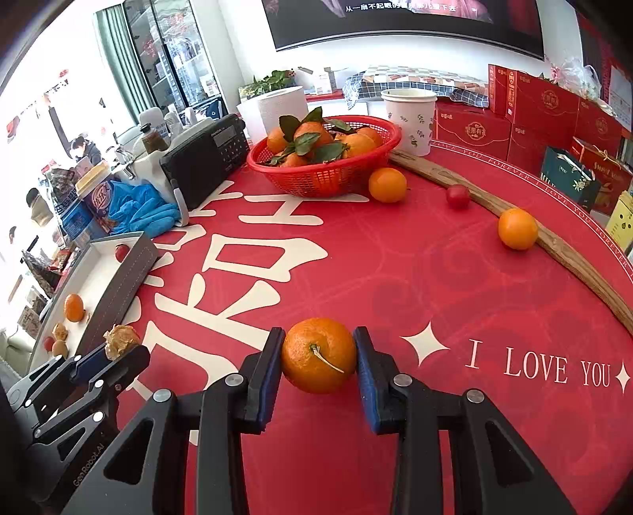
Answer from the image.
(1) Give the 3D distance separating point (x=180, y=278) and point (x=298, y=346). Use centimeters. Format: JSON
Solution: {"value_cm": 16.9}
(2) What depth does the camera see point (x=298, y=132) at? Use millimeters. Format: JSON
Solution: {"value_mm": 207}
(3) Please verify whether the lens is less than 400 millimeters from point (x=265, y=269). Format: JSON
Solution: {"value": true}
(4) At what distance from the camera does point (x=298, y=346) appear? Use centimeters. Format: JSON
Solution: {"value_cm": 9.7}
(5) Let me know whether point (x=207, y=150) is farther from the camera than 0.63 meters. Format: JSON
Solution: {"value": false}
